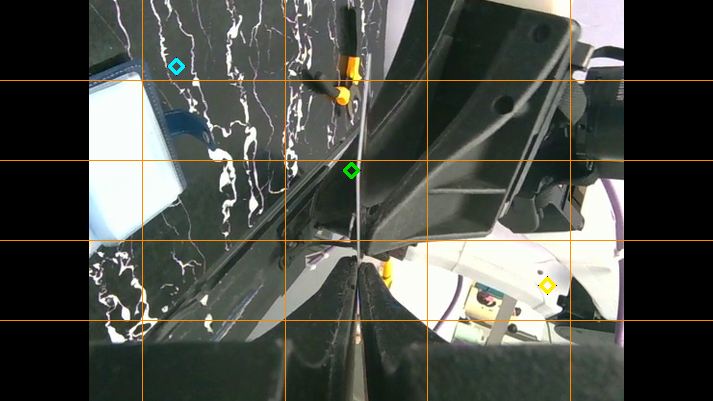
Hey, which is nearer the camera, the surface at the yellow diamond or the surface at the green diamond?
The surface at the green diamond.
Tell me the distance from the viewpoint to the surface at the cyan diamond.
30.3 cm.
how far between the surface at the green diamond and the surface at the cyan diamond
20.2 cm.
